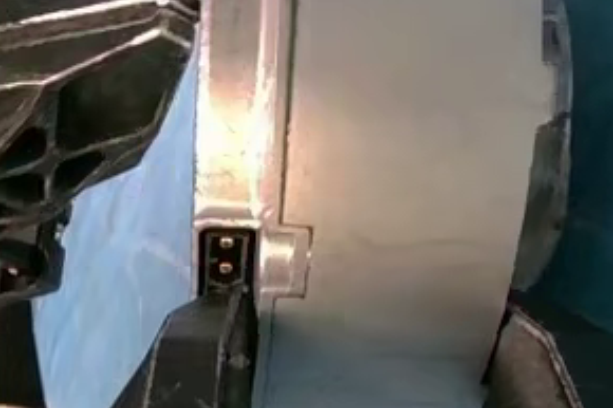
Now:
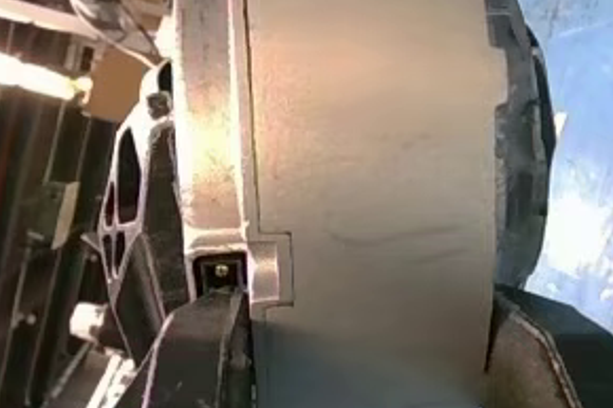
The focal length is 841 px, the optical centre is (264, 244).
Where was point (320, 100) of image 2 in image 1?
moved
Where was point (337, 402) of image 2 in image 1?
moved
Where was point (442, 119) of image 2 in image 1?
moved
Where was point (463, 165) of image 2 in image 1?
moved
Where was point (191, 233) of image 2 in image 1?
moved
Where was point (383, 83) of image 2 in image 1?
moved
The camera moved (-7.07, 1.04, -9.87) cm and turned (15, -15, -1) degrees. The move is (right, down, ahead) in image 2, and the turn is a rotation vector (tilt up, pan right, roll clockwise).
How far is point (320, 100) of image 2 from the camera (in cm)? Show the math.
Match in image 1: it moved, so can't triangulate
Depth ≈ 8.7 cm
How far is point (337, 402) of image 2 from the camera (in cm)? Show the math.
Match in image 1: it moved, so can't triangulate
Depth ≈ 9.6 cm
